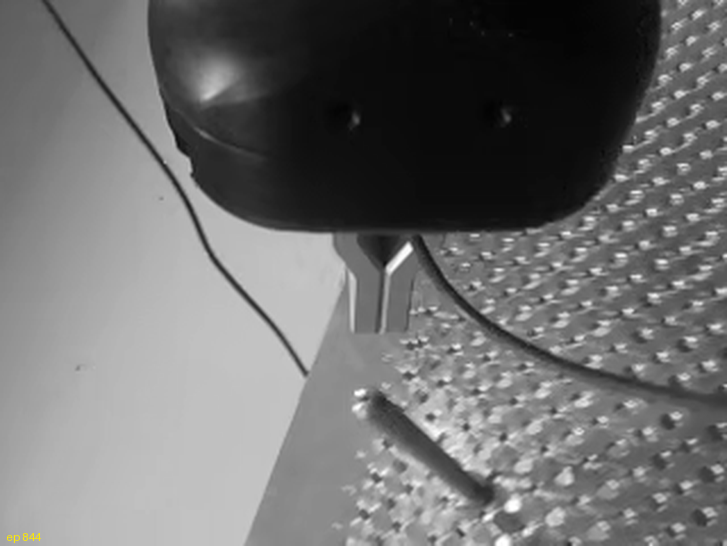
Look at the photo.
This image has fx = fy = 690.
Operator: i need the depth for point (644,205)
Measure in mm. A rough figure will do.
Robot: around 387 mm
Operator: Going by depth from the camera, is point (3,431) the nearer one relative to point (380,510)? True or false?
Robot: false
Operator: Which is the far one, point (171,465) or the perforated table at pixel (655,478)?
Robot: point (171,465)
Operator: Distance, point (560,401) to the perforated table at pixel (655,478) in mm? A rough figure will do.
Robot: around 55 mm
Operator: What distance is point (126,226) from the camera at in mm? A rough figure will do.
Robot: around 1510 mm
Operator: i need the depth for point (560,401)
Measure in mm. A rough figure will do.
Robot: around 353 mm
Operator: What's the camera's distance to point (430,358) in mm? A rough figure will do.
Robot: around 389 mm
